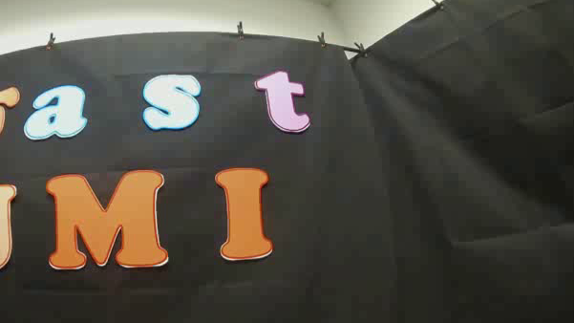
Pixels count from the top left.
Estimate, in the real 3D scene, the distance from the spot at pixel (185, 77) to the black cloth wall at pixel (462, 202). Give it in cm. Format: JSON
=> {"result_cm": 103.6}
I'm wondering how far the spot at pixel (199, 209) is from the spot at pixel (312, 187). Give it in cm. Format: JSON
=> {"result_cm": 38.7}
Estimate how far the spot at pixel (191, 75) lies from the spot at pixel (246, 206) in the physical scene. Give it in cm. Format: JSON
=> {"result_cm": 56.8}
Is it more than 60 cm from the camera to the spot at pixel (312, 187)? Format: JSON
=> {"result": true}
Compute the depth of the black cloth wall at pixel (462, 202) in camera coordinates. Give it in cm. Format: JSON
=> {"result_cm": 89.8}
